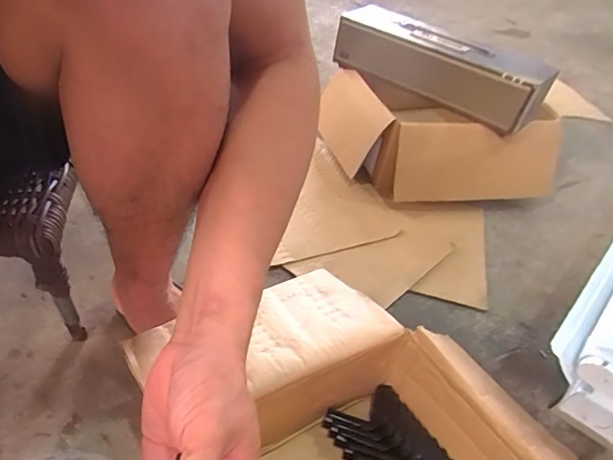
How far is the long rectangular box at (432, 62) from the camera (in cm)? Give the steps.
Opposite edges: (337, 33), (542, 103)
True size ~ 38.5 cm
Size in pixels = sqrt((542 - 337)**2 + (103 - 33)**2) = 217 px
Focal length ~ 450 px
Distance from the camera = focal length * true size / size in pixels = 450 * 38.5 / 217 = 79.8 cm
